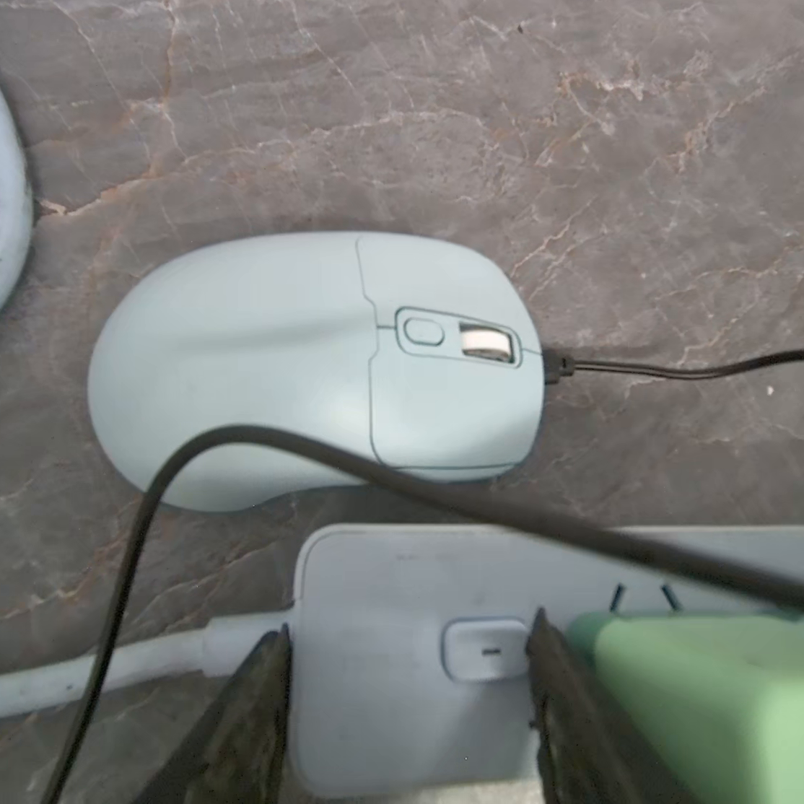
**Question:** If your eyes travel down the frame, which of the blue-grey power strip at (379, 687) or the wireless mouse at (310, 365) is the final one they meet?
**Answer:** the blue-grey power strip

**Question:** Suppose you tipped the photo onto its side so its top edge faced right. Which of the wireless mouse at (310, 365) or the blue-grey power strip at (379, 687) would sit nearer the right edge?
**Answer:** the wireless mouse

